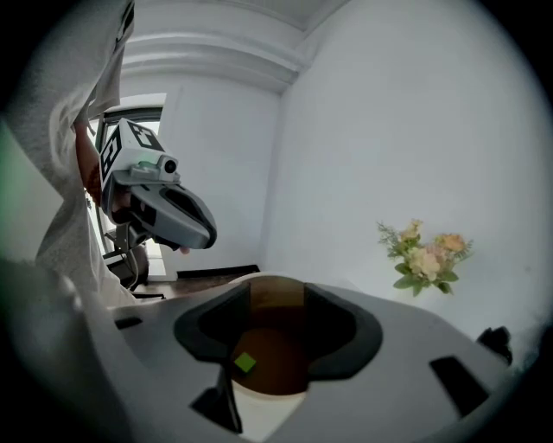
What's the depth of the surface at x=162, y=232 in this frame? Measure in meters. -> approximately 0.103 m
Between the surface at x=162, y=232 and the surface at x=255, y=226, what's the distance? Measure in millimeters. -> approximately 1288 mm
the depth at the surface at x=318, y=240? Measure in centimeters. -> approximately 65.1 cm
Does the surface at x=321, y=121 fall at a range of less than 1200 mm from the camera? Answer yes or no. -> yes
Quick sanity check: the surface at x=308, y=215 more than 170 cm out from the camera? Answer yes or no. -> no
